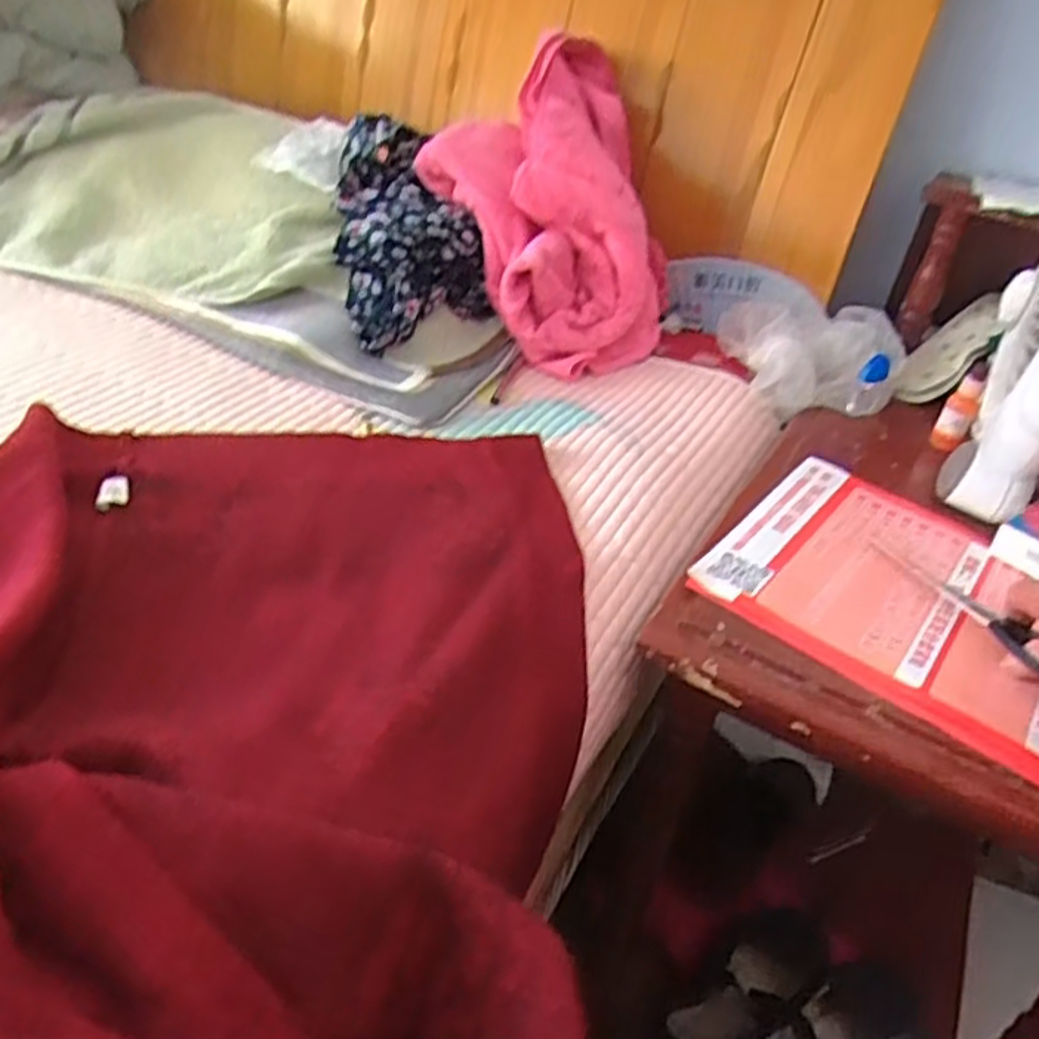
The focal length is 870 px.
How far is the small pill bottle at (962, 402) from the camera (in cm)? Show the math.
Opposite edges: (983, 361), (941, 451)
Physical size ≈ 8.0 cm
Size in pixels = sqrt((983 - 941)^2 + (451 - 361)^2) = 99 px
Distance = focal length * physical size / size in pixels = 870 * 8.0 / 99 = 70.3 cm
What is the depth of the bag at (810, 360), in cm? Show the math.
Opposite edges: (717, 342), (904, 352)
Physical size ≈ 16.5 cm
Size in pixels = sqrt((904 - 717)^2 + (352 - 342)^2) = 187 px
Distance = focal length * physical size / size in pixels = 870 * 16.5 / 187 = 76.8 cm
